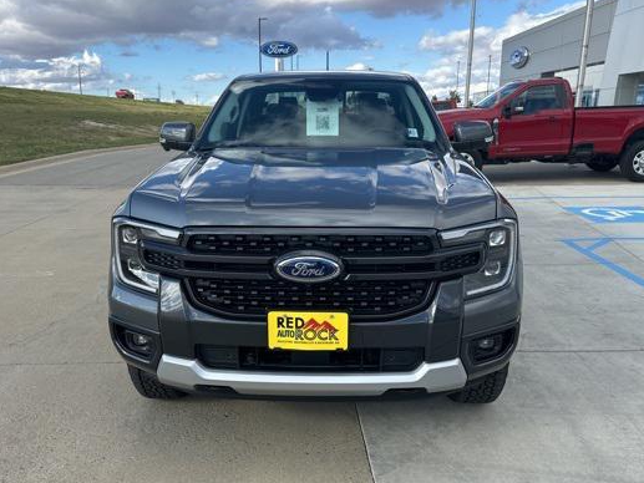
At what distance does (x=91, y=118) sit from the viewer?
119 feet

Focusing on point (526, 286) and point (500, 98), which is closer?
point (526, 286)

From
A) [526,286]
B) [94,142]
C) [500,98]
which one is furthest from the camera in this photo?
[94,142]

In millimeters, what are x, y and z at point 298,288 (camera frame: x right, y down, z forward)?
(-98, 194, 2550)

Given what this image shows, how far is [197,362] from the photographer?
2646 mm

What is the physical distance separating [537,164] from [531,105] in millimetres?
4566

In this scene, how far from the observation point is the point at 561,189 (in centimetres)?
1116

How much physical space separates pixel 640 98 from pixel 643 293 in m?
22.7

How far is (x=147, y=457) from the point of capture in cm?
289

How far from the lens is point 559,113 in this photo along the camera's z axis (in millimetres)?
11649

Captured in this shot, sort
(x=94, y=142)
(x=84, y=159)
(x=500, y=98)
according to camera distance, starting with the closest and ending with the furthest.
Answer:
(x=500, y=98), (x=84, y=159), (x=94, y=142)

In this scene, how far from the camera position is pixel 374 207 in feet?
8.58

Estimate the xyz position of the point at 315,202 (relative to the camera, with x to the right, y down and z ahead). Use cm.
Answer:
(-3, -17, 265)

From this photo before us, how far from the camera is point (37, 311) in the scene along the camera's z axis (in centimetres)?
482

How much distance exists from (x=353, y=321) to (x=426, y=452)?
2.76ft

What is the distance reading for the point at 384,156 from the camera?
347 centimetres

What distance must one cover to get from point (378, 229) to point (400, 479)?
3.69 feet

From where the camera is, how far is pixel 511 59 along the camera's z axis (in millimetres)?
44113

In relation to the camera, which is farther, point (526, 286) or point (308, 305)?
point (526, 286)

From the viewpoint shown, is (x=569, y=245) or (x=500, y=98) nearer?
(x=569, y=245)

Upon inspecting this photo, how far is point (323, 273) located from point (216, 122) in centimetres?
214

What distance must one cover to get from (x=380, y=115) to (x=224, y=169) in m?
1.39

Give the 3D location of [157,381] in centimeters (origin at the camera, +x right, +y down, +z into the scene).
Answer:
(-82, 70, 306)
